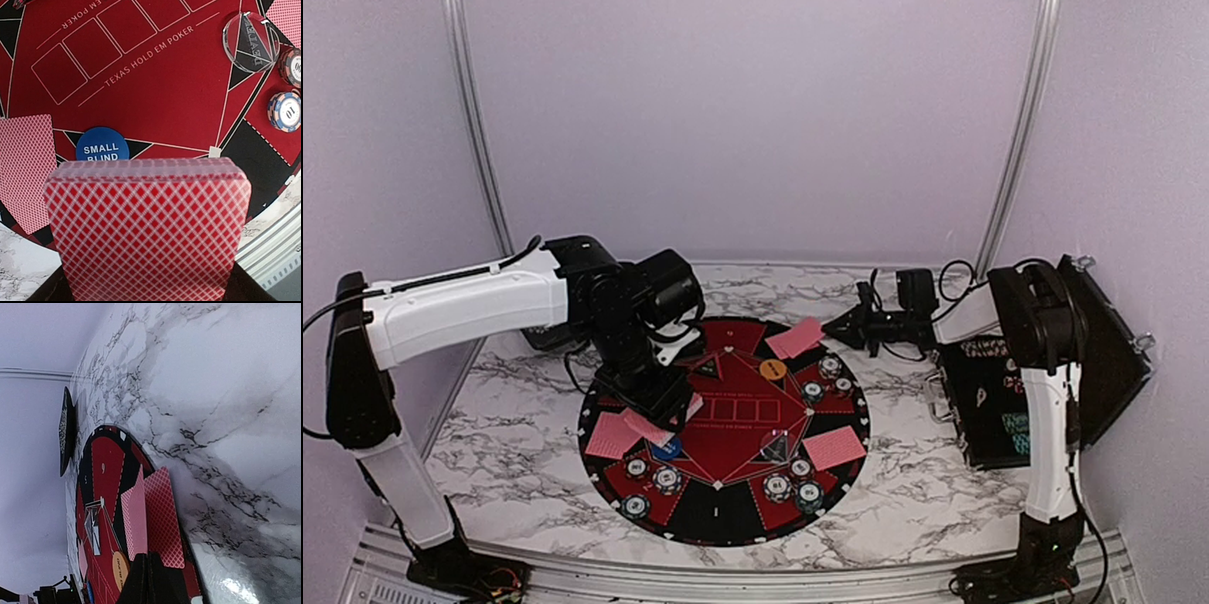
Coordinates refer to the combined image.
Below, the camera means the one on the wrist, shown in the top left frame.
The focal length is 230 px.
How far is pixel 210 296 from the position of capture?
76 mm

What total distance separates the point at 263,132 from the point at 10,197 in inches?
10.76

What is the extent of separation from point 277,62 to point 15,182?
294 millimetres

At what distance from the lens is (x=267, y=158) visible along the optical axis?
221 millimetres

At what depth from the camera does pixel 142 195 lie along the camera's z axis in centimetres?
6.2

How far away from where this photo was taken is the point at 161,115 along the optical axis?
7.88 inches

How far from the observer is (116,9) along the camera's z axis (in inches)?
6.79

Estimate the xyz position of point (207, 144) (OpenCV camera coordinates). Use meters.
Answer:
(0.054, -0.006, 0.211)

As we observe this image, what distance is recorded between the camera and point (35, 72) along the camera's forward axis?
7.06 inches

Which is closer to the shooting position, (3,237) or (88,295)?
(88,295)

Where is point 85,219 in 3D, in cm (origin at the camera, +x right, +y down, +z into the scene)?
(-2.0, 2.1, 6.4)

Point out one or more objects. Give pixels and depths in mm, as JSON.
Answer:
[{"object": "deck", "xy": [148, 236], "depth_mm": 66}, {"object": "blue marker", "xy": [102, 145], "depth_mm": 198}]

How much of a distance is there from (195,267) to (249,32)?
0.672 feet

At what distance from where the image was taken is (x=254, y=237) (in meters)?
0.250

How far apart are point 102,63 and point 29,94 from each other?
0.073m

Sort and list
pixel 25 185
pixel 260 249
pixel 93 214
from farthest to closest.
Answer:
pixel 260 249, pixel 25 185, pixel 93 214

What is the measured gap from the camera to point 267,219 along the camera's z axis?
24.5 cm

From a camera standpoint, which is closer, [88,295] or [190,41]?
[88,295]
